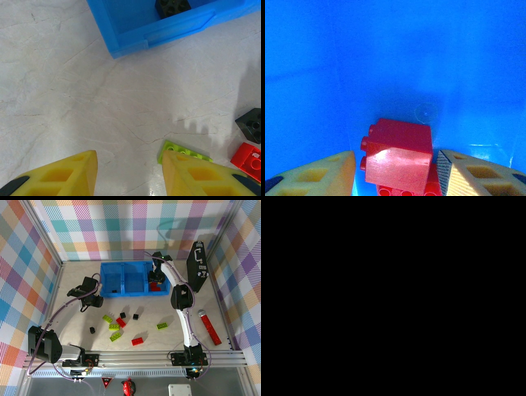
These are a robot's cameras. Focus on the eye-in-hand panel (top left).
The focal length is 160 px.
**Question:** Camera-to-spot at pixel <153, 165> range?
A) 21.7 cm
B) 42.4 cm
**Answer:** A

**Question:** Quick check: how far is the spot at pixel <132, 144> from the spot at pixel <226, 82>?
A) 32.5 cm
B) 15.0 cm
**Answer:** B

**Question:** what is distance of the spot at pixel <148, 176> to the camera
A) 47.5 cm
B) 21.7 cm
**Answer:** B

